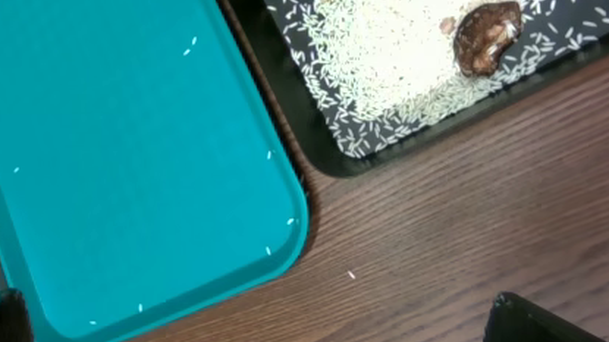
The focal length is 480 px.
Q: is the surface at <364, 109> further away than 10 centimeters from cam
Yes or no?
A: Yes.
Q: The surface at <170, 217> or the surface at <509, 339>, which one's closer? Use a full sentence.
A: Comparing how far the surface at <509, 339> and the surface at <170, 217> are from the camera, the nearer is the surface at <509, 339>.
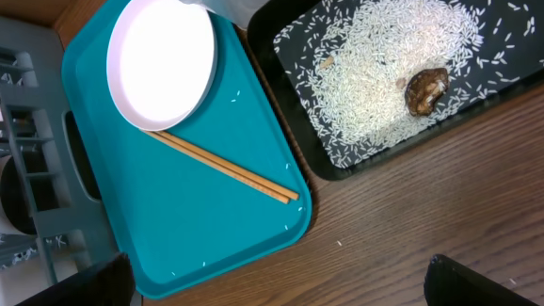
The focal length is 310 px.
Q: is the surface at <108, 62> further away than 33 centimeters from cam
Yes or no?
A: Yes.
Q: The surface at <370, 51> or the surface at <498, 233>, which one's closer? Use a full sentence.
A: Comparing how far the surface at <498, 233> and the surface at <370, 51> are from the camera, the nearer is the surface at <498, 233>.
